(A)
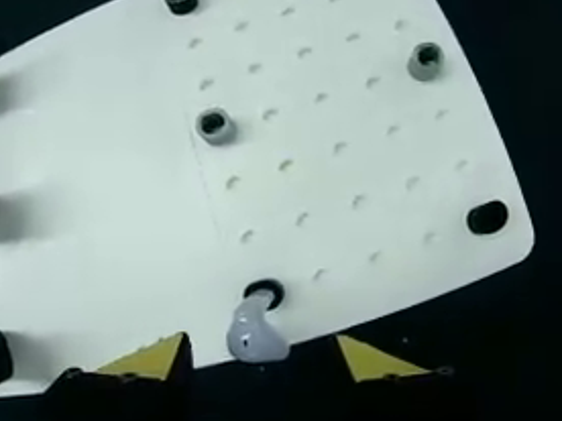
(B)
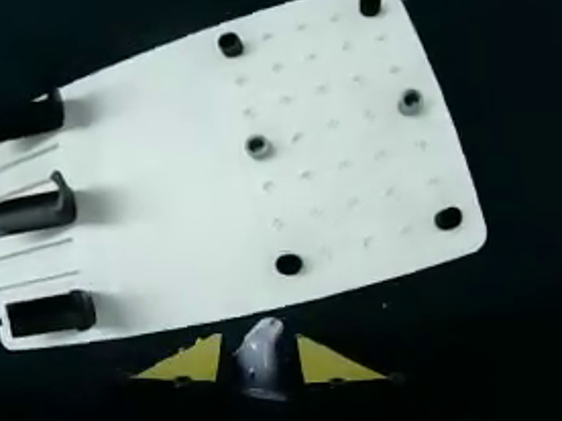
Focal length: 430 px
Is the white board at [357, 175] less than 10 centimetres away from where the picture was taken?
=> no
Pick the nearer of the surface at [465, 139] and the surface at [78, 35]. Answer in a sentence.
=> Of the surface at [465, 139] and the surface at [78, 35], the one in front from the camera's view is the surface at [465, 139].
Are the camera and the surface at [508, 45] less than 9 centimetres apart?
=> no
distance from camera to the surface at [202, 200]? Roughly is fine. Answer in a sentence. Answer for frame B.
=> The camera depth at the surface at [202, 200] is 22 centimetres.
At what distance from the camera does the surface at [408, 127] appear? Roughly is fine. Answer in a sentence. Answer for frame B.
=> The surface at [408, 127] lies at roughly 21 centimetres from the camera.
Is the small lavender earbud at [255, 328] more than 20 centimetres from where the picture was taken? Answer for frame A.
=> no
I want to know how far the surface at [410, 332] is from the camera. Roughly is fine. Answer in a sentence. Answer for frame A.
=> The range from the camera to the surface at [410, 332] is 15 centimetres.
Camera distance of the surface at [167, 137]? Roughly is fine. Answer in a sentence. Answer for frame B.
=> Seen from the camera, the surface at [167, 137] lies at a depth of 23 centimetres.
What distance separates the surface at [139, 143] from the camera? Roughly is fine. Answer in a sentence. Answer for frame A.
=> Looking through the camera, the surface at [139, 143] is about 16 centimetres away.
